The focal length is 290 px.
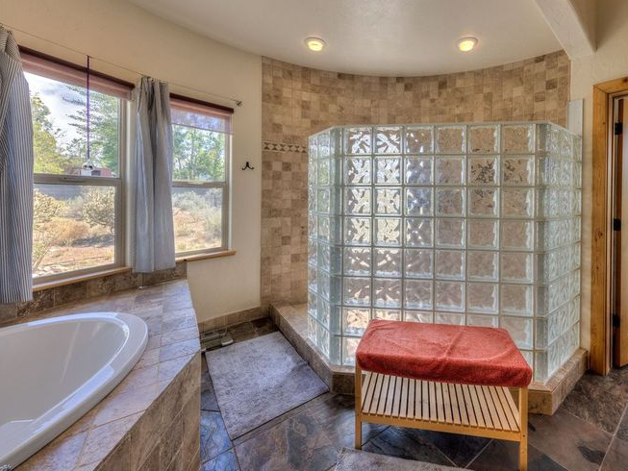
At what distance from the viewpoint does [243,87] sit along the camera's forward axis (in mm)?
2557

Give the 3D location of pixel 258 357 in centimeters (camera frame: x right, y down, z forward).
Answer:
(-40, 88, 215)

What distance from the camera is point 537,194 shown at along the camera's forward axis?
4.92 ft

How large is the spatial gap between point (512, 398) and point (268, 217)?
2.19 metres

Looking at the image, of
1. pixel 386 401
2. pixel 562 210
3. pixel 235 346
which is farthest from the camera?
pixel 235 346

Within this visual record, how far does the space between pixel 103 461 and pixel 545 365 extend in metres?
1.99

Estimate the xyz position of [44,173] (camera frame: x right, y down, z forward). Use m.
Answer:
(-1.52, -0.35, 1.74)

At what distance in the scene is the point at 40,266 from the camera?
5.82 ft

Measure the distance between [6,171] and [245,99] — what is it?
166 centimetres

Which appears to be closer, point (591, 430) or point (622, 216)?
point (591, 430)

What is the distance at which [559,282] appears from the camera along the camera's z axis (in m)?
1.65

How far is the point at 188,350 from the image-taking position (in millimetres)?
1287

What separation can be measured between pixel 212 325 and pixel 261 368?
29.9 inches

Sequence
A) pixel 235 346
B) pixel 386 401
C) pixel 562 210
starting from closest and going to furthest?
pixel 386 401 < pixel 562 210 < pixel 235 346

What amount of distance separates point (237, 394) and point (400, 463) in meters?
0.97

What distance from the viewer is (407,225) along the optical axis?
5.38 ft

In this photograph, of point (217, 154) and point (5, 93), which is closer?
point (5, 93)

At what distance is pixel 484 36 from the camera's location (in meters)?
2.11

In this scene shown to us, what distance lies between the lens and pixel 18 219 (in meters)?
1.49

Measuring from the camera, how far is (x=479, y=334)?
1.40m

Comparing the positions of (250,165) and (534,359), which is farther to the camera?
(250,165)

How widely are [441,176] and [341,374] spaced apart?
1.28 m

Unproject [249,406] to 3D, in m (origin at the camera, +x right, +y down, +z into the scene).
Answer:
(-0.35, 0.95, 1.66)
